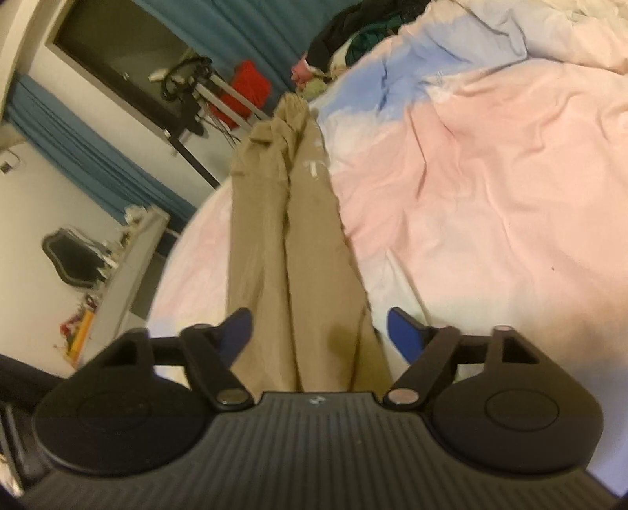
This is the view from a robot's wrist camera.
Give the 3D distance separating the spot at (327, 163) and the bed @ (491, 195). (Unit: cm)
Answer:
Approximately 25.8 centimeters.
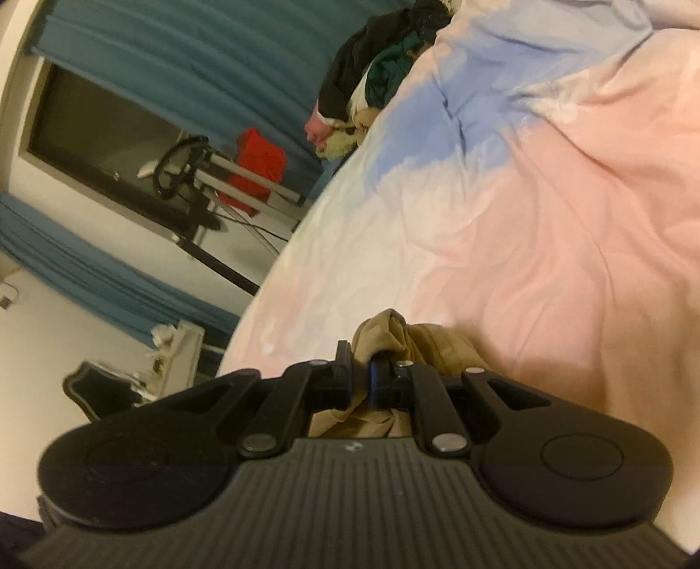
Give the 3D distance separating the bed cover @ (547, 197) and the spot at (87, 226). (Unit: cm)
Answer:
Approximately 213.7 centimeters.
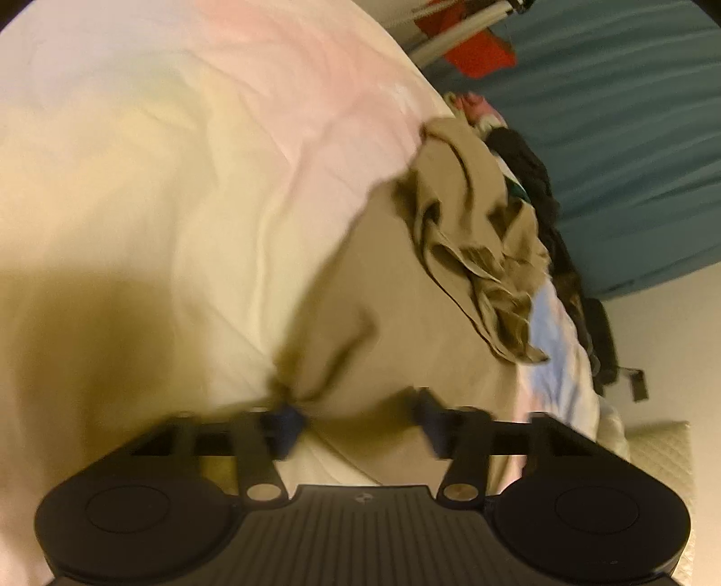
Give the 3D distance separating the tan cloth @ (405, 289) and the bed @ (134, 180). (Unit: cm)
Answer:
Approximately 15.5 centimeters.
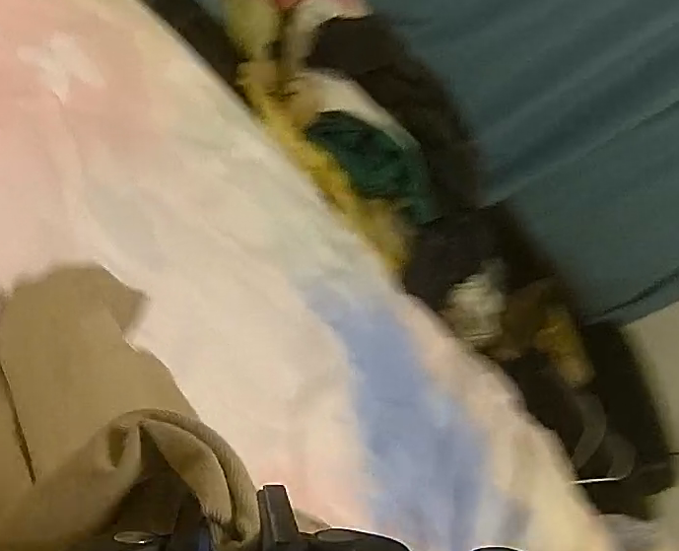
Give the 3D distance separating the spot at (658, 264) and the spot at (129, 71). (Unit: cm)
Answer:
Approximately 193.4 centimeters.
